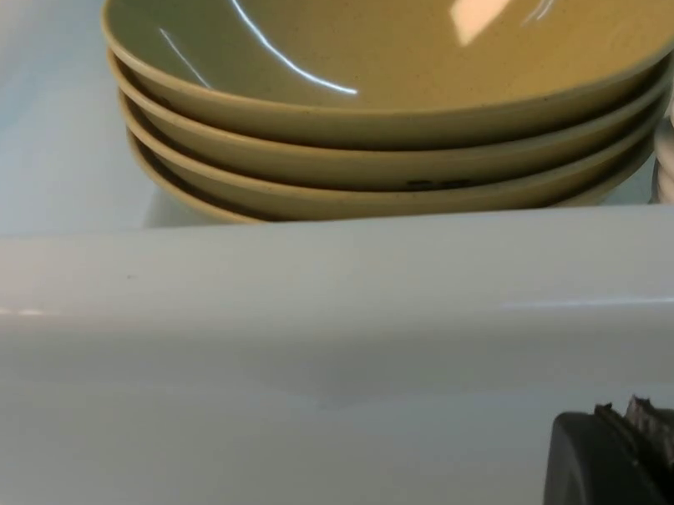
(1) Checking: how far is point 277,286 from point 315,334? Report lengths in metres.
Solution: Straight-line distance, point 277,286 to point 315,334: 0.011 metres.
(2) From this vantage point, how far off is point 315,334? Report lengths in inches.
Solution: From where the picture was taken, point 315,334 is about 5.5 inches away.
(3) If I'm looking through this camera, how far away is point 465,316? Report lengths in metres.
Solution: The camera sees point 465,316 at a depth of 0.138 metres.
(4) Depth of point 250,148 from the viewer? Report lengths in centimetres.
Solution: Along the camera's viewing axis, point 250,148 is 23.7 centimetres out.
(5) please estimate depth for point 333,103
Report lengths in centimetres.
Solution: Seen from the camera, point 333,103 lies at a depth of 34.9 centimetres.
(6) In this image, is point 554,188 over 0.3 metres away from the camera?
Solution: no
